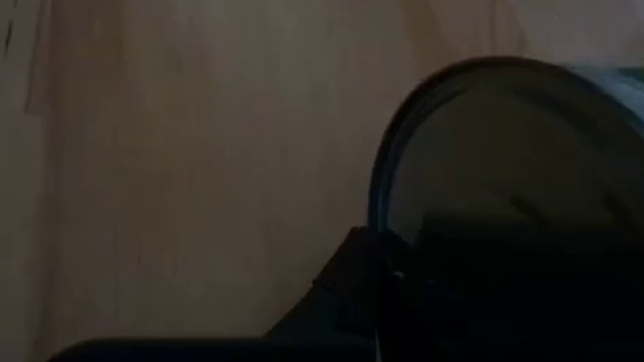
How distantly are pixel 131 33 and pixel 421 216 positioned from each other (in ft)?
0.345

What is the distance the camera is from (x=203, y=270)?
11.4cm

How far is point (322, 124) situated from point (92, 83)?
69 millimetres

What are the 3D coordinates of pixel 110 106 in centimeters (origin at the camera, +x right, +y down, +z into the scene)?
(-6.0, -2.1, 12.6)

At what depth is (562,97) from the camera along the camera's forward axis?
0.264ft

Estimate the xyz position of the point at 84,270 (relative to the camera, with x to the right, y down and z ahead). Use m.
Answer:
(-0.057, 0.022, 0.107)

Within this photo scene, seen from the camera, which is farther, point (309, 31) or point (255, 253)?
point (309, 31)

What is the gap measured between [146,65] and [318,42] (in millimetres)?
59

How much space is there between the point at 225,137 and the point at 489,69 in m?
0.077

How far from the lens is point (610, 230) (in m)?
0.076

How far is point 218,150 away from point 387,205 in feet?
0.172

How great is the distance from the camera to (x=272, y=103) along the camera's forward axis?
0.465ft

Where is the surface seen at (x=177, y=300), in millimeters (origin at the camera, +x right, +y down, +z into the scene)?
(-35, 29, 109)

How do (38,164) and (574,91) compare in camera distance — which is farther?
(38,164)

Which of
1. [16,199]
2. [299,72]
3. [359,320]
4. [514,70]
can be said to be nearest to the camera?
[359,320]

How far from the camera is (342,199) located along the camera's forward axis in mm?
134

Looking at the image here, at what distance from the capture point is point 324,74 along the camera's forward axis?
152mm

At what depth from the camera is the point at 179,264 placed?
0.113 m

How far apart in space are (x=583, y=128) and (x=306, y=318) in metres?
0.060

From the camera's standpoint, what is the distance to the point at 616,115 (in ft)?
0.242

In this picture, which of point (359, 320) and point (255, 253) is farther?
point (255, 253)

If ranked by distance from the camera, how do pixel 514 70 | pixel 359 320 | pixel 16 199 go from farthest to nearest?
1. pixel 16 199
2. pixel 514 70
3. pixel 359 320

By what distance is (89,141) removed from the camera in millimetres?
120
